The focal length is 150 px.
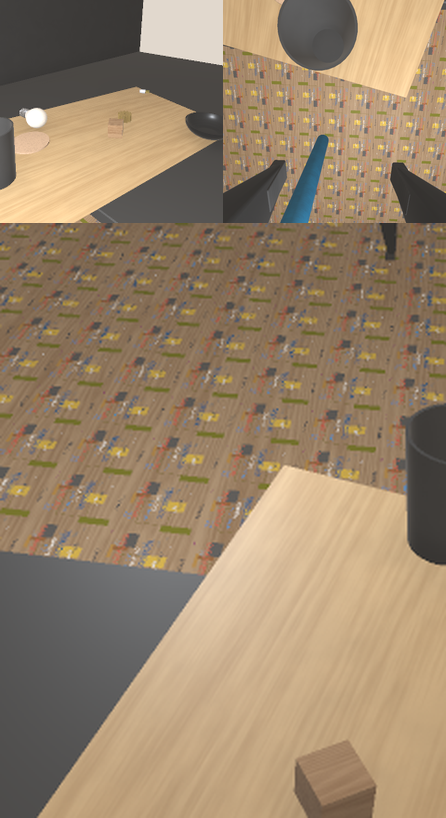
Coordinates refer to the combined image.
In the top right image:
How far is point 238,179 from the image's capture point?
132.2 cm

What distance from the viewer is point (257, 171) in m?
1.290

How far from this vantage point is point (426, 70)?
1.016 meters

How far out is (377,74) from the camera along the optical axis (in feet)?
0.931

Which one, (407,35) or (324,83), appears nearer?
(407,35)

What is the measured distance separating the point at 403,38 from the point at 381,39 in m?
0.039

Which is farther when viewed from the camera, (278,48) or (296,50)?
(278,48)

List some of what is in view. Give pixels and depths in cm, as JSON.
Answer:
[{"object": "cup", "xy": [317, 32], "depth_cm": 26.9}]

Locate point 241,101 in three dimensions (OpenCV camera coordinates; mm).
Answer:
(-683, -74, 1157)

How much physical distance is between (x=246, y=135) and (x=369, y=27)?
1.254 metres

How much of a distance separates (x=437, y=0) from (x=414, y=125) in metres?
0.995

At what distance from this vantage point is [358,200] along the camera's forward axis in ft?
4.234

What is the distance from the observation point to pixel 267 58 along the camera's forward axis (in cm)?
107.1

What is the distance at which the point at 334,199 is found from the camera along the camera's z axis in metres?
1.304

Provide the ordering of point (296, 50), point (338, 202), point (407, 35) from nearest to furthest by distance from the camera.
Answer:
1. point (296, 50)
2. point (407, 35)
3. point (338, 202)

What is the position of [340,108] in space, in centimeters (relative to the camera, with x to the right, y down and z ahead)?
(4.4, -1.9, 111.8)

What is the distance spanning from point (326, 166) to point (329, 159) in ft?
0.215

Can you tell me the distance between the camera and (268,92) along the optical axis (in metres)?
1.127
